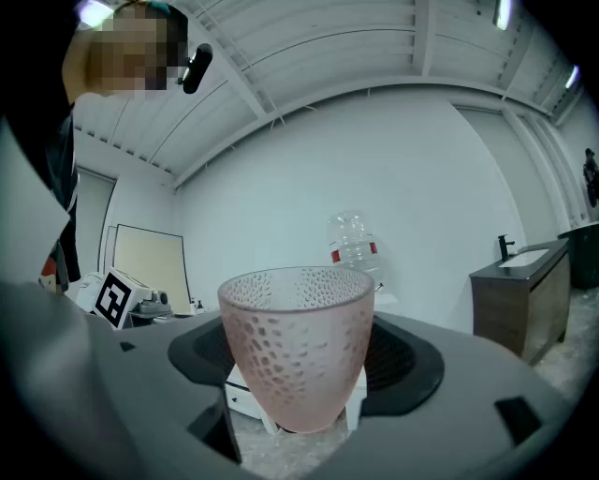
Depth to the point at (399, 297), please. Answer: 0.748 m
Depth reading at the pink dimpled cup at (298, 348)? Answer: 0.047 m
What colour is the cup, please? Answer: The cup is a translucent pink.
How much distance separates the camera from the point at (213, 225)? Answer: 1.441 m
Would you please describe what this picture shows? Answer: A wide-angle view from a gripper shows a translucent dimpled cup between its dark-padded jaws, in a white-walled room with a large clear water bottle, a sink cabinet and a person at the upper left.
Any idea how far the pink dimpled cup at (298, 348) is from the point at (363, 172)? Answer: 1.190 m
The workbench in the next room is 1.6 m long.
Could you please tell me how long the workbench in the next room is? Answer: 1.6 m
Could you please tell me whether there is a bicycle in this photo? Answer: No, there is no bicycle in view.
